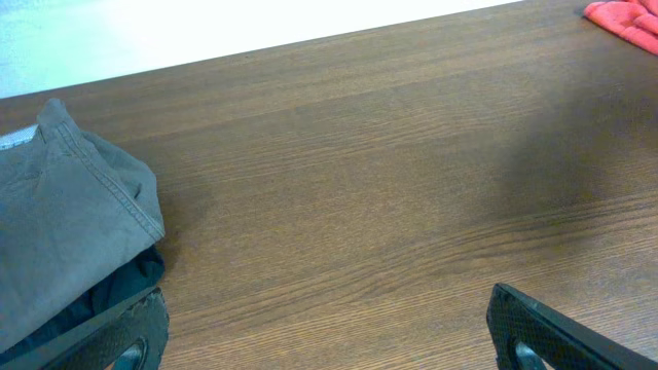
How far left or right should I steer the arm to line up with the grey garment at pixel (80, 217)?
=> Left 0.226 metres.
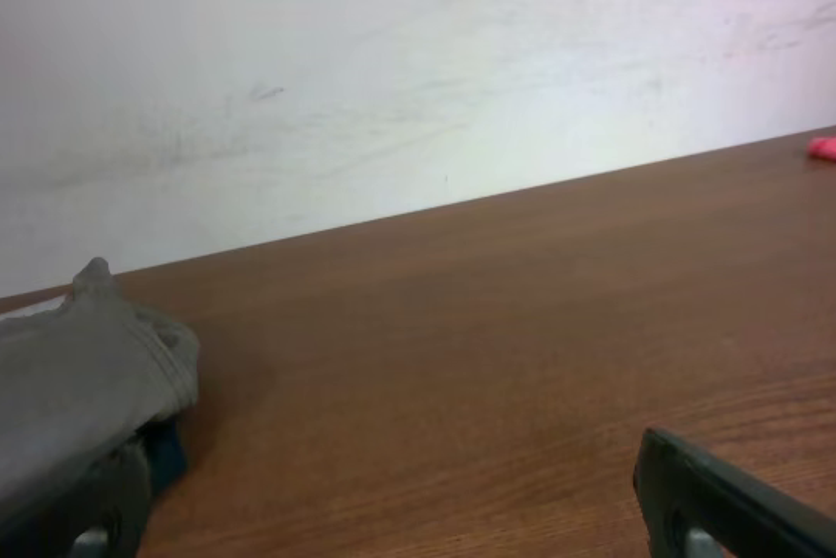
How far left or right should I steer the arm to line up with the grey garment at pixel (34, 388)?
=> Left 0.213 metres.
